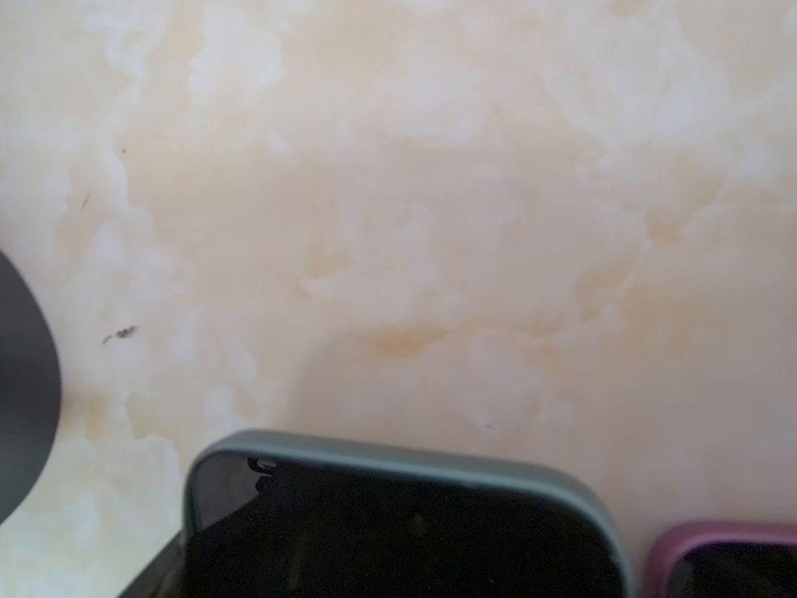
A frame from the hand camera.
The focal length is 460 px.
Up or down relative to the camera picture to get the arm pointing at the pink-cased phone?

up

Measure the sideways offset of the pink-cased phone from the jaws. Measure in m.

right 0.062 m

